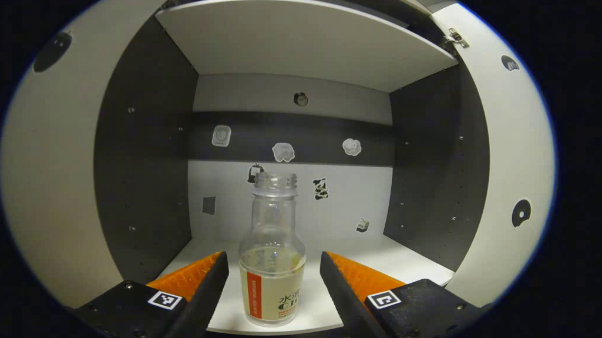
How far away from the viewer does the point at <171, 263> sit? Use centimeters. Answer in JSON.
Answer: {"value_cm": 22.6}
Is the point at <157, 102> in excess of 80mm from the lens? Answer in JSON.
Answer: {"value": true}
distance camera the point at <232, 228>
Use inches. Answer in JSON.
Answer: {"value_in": 14.3}
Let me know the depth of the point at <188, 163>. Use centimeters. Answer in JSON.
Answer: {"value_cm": 33.7}
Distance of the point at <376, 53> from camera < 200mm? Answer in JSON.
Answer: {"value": false}
